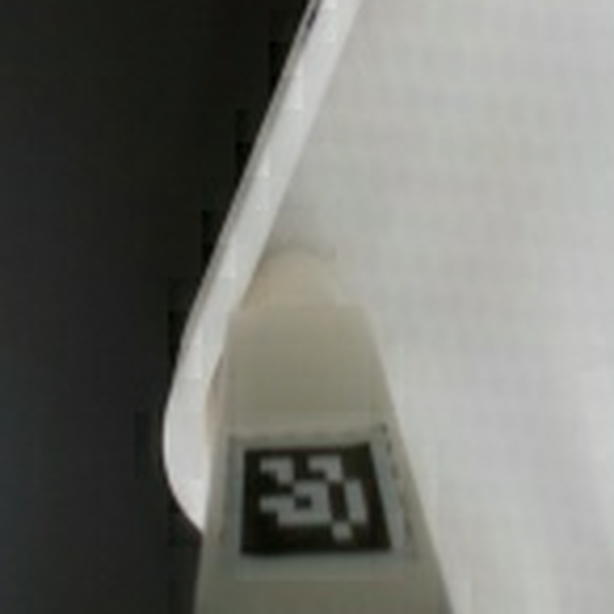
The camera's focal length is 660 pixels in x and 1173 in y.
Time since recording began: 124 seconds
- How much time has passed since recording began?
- 124 seconds have passed since recording began.
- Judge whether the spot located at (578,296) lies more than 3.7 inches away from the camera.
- yes
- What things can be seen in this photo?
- There is a pale gripper finger with a printed tag, a pale surface with a white rim, and a dark area on the left.
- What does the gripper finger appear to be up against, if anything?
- a white rim or edge
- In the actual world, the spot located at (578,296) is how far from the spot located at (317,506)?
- around 4.8 inches
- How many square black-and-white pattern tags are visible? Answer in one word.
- One
